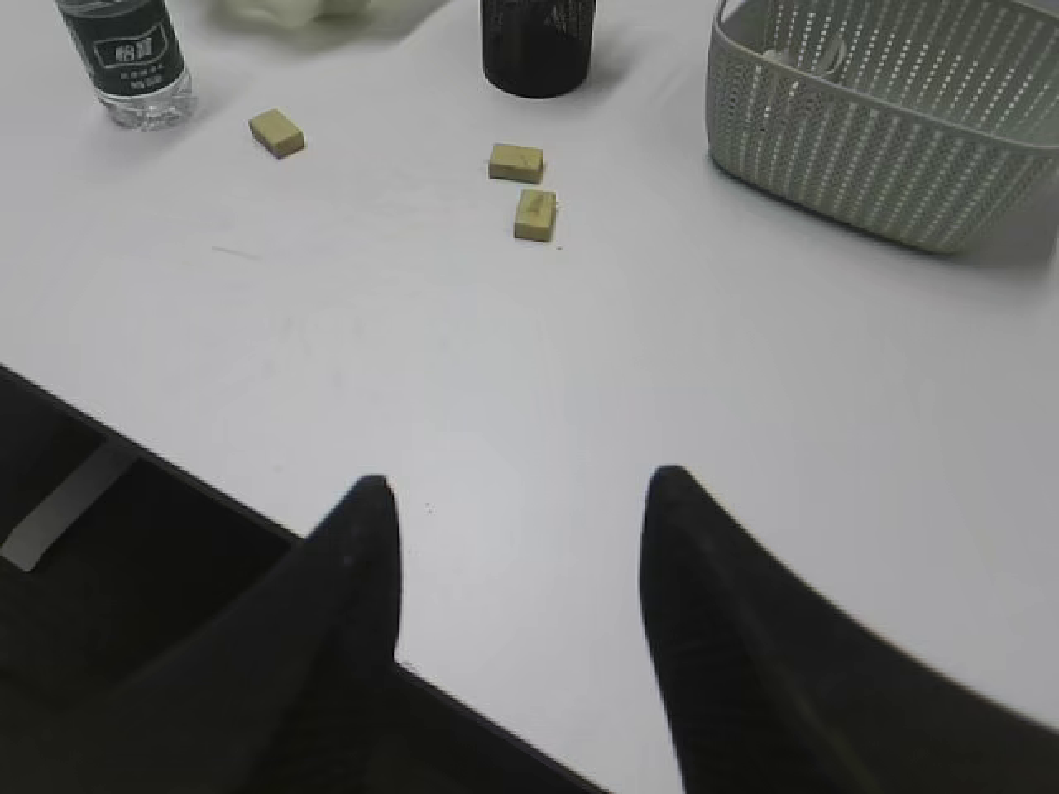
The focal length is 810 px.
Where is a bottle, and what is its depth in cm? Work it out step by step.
Pixel: (123, 37)
Edge pixels: (88, 72), (177, 41)
Apparent size = sqrt((177 - 88)^2 + (72 - 41)^2) = 94 px
Physical size ≈ 5.5 cm
Depth = focal length * physical size / apparent size = 810 * 5.5 / 94 = 47.4 cm
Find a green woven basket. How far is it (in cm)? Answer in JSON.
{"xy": [899, 116], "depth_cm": 41.4}
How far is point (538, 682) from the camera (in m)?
0.33
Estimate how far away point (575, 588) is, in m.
0.35
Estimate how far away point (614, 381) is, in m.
0.42
